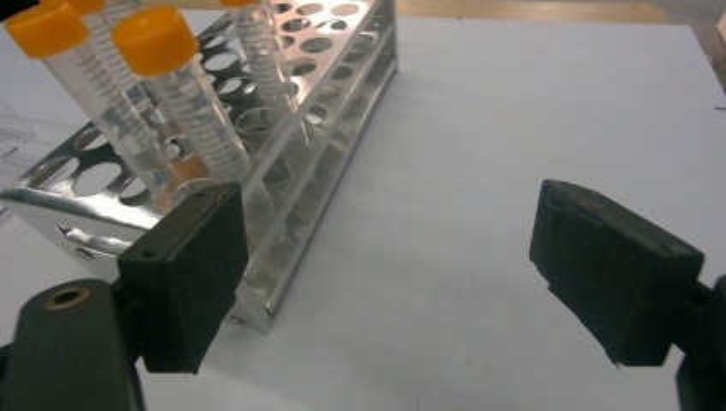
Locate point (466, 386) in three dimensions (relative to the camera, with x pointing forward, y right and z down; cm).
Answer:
(15.4, 4.3, 7.5)

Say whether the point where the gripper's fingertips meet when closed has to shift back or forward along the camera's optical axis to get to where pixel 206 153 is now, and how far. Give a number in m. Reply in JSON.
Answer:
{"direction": "forward", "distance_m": 0.027}

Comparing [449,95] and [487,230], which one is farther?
[449,95]

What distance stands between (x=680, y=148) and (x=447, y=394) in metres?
0.212

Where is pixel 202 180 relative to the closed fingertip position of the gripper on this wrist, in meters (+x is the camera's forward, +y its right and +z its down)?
(0.030, -0.070, -0.016)

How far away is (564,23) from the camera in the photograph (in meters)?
0.352

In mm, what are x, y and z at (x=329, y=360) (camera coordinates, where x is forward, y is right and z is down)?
(166, -15, 70)

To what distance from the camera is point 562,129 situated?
9.93 inches

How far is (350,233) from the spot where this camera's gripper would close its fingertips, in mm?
101

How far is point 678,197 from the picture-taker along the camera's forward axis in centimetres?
20.3

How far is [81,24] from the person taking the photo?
13.0 centimetres

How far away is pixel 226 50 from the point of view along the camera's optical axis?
21.4 centimetres

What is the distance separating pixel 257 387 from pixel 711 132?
30.5 centimetres

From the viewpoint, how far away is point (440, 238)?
20.3 cm

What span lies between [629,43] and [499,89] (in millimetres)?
132

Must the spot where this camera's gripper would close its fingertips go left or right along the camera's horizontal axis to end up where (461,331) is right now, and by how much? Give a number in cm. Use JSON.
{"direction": "right", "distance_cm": 3.6}

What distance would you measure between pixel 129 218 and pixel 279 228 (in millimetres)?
59

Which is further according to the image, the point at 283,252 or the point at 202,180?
the point at 283,252

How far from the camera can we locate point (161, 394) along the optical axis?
16.4 centimetres

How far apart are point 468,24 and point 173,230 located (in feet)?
1.238

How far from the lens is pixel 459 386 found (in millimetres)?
154

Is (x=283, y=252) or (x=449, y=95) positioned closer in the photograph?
(x=283, y=252)

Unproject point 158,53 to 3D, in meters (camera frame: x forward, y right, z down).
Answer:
(0.108, -0.060, -0.044)

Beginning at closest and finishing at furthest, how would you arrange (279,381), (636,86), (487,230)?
(279,381) → (487,230) → (636,86)

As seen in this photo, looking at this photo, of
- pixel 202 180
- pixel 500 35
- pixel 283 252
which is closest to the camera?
pixel 202 180

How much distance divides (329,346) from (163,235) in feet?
0.383

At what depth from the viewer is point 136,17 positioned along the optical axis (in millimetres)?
111
